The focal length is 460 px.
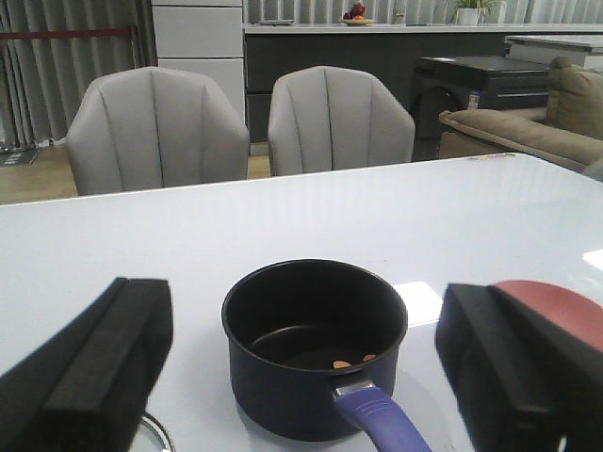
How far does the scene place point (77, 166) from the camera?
1.196 m

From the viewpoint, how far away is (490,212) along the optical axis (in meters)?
0.843

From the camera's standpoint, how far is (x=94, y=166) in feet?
4.006

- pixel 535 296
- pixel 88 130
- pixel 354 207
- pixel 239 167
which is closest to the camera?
pixel 535 296

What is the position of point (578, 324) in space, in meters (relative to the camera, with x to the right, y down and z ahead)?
(0.295, 0.128, 0.499)

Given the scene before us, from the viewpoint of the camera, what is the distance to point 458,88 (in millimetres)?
2152

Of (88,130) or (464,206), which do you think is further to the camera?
(88,130)

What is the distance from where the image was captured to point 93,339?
89 mm

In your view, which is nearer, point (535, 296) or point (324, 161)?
point (535, 296)

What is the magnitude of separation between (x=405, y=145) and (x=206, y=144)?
1.987 feet

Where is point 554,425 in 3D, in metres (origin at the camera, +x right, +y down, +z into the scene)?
(0.040, 0.035, 0.074)

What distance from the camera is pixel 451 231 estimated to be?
77.0 cm

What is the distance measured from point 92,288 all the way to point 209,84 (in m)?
0.901

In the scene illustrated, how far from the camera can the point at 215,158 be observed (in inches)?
53.18

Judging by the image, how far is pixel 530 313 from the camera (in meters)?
0.095

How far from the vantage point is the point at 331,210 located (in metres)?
0.835

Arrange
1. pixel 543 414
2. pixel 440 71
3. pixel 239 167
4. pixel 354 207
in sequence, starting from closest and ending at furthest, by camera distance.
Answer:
pixel 543 414 → pixel 354 207 → pixel 239 167 → pixel 440 71

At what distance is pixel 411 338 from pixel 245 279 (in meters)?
0.200

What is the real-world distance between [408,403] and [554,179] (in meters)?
0.759

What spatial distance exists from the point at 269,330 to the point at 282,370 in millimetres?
155

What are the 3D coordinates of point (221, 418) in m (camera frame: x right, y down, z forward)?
(-0.072, 0.191, 0.416)

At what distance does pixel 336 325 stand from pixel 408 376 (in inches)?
3.56

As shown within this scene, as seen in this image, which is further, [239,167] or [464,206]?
[239,167]
